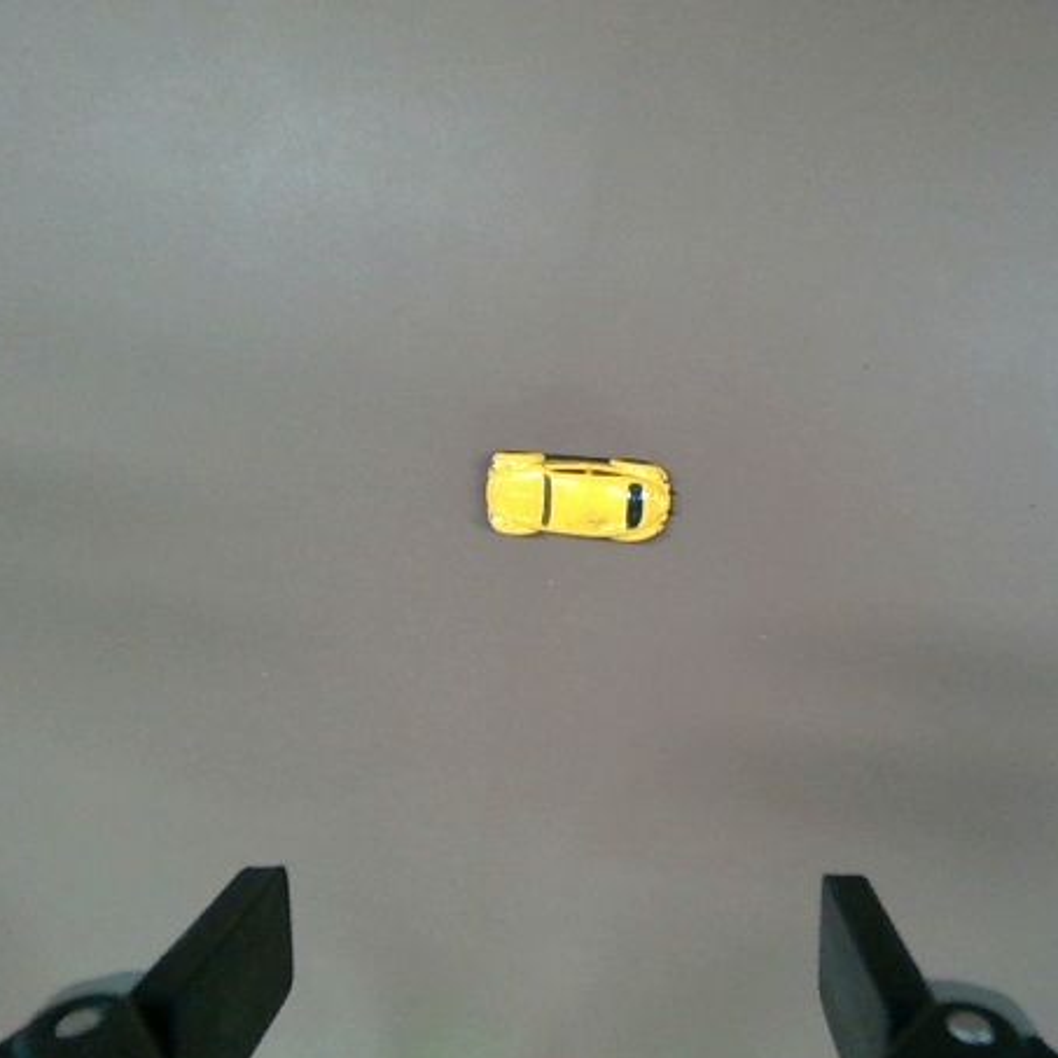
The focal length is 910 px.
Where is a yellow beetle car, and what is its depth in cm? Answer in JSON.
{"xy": [620, 500], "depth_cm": 50.5}
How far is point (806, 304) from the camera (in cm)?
50.9
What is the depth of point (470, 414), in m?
0.530
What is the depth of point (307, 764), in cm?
58.3
